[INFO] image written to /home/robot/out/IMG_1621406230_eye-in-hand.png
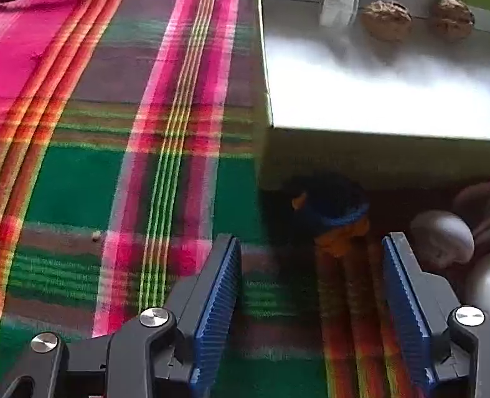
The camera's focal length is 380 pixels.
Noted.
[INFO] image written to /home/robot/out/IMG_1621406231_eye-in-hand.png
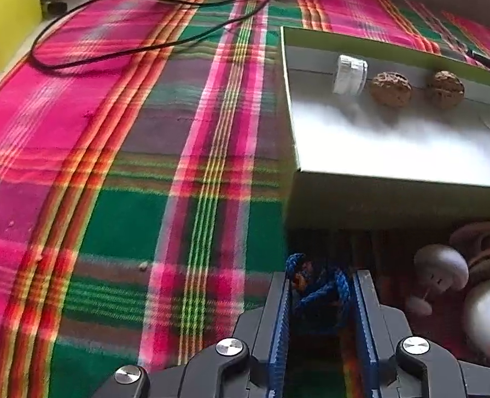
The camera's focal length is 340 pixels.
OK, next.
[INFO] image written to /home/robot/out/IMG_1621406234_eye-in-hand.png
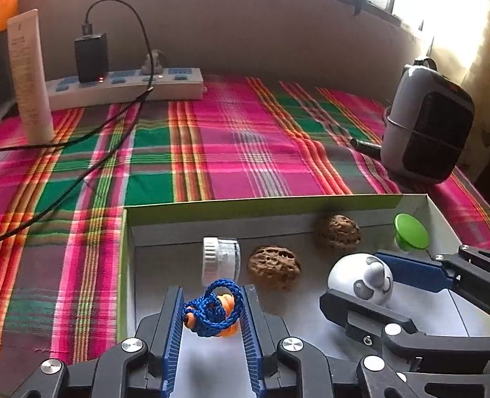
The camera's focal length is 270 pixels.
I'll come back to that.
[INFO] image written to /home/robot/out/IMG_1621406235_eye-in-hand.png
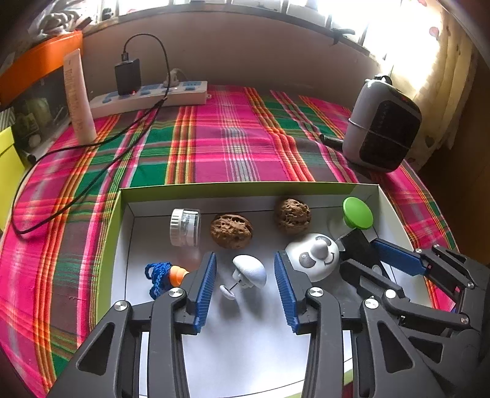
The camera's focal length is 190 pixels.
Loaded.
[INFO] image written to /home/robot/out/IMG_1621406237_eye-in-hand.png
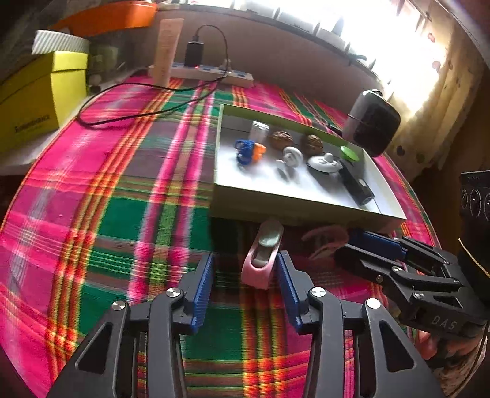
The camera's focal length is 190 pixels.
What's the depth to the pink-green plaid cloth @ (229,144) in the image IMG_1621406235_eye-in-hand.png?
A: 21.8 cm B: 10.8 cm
A: 21.8 cm
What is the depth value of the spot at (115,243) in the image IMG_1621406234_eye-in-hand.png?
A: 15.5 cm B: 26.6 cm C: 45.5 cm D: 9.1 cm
A: 15.5 cm
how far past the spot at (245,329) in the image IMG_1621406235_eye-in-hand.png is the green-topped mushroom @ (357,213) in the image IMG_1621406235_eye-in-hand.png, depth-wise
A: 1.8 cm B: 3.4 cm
B: 3.4 cm
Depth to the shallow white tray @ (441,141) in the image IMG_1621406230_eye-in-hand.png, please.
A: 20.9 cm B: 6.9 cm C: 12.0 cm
C: 12.0 cm
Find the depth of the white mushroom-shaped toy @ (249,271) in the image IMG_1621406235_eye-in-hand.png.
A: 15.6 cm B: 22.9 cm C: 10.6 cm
C: 10.6 cm
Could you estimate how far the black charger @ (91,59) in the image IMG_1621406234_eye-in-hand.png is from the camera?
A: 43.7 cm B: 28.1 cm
B: 28.1 cm
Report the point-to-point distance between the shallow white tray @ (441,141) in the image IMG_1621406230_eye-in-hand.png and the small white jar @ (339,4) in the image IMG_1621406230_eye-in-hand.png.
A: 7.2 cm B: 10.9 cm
B: 10.9 cm
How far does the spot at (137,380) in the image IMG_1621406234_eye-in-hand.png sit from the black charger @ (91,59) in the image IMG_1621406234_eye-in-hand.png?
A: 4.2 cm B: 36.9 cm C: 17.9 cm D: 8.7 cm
B: 36.9 cm
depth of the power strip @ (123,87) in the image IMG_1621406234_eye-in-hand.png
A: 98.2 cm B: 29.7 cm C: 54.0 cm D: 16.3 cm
B: 29.7 cm
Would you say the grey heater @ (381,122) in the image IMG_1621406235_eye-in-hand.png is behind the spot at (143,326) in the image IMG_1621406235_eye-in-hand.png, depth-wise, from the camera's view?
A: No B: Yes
B: Yes
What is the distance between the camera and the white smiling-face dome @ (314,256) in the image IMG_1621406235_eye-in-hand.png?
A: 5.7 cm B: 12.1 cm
B: 12.1 cm
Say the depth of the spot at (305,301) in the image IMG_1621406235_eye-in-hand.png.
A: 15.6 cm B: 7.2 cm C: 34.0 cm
B: 7.2 cm
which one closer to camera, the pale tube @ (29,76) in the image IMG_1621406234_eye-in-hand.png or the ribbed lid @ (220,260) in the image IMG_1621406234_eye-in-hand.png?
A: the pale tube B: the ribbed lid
B: the ribbed lid
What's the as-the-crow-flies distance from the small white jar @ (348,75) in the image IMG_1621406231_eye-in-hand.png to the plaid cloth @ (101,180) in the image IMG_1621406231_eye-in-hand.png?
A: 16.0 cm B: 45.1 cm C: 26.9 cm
A: 16.0 cm
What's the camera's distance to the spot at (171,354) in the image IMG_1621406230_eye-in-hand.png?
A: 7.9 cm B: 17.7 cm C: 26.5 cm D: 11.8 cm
A: 7.9 cm
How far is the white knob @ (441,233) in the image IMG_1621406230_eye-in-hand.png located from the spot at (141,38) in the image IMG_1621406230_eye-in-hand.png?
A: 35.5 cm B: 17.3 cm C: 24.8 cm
B: 17.3 cm
